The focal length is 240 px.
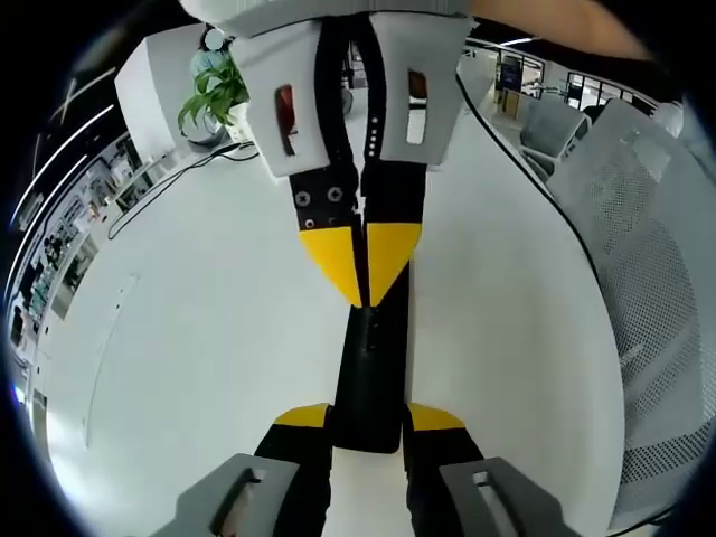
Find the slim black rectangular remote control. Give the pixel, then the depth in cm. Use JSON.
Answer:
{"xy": [369, 380], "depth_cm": 12.7}

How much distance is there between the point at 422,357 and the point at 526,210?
215mm

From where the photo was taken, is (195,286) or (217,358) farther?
(195,286)

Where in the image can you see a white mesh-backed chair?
[655,302]

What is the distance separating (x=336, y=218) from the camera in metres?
0.081

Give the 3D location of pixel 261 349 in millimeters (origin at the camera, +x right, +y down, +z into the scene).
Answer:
(-79, 46, 154)

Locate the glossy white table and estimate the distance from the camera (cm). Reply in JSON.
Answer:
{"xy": [201, 369], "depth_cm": 14.4}

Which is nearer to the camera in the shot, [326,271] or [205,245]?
[326,271]

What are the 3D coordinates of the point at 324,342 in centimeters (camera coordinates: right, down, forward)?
(-3.1, 3.9, 15.4)

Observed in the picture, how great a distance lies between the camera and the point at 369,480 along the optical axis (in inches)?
3.94

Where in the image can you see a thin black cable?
(526, 168)

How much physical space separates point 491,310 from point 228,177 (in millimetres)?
462

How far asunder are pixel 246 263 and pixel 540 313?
0.866 feet

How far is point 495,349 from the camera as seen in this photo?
140 mm

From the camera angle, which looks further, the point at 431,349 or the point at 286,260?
the point at 286,260

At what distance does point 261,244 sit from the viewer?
21.9 cm

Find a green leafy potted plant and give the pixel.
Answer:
[213, 95]

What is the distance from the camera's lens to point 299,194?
7.6 centimetres

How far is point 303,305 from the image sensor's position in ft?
0.567

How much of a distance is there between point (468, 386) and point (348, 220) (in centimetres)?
11.9

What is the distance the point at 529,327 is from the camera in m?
0.145

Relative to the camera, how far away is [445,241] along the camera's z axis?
0.657 feet
